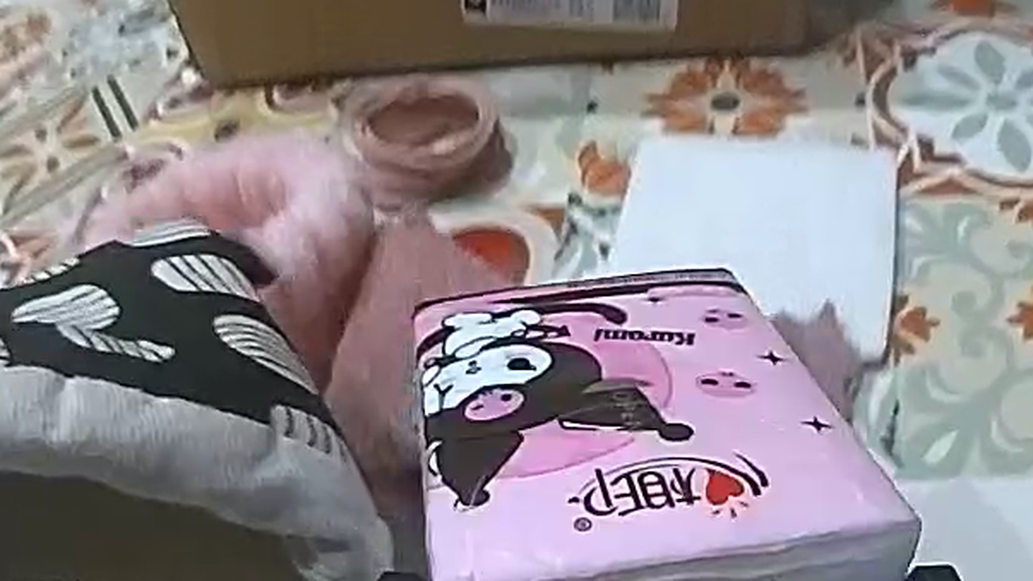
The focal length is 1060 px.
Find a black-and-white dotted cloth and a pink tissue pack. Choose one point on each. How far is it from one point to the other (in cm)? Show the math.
Black-and-white dotted cloth: at (148, 374), depth ≈ 12.5 cm
Pink tissue pack: at (662, 528), depth ≈ 10.6 cm
Gap across the image ≈ 6.8 cm
Depth gap = 12.5 − 10.6 = 1.9 cm
Total distance = √(gap across the image² + depth gap²) = √(6.8² + 1.9²) = 7.1 cm
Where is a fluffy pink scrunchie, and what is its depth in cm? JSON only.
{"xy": [290, 196], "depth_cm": 25.6}
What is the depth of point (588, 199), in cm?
31.0
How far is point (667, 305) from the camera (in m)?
0.148
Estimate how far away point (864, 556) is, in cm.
10.6
